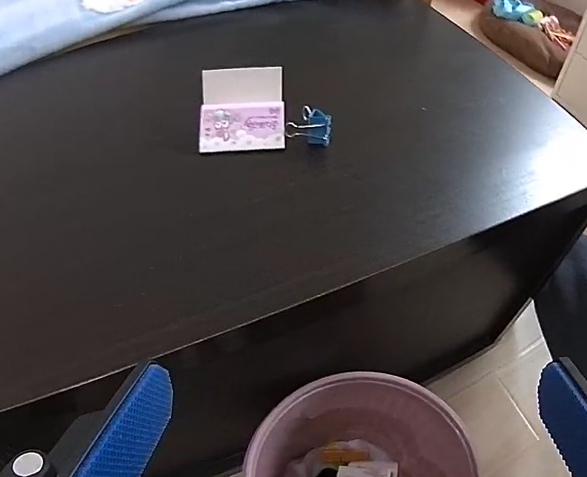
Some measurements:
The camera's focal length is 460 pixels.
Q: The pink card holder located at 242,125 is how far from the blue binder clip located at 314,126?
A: 0.054 m
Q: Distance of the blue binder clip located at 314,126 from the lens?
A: 0.328 m
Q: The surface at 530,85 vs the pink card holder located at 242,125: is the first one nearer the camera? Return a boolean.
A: false
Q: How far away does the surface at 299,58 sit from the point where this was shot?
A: 0.425 m
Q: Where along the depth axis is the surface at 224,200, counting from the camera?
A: 0.304 m
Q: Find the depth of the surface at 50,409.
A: 0.223 m
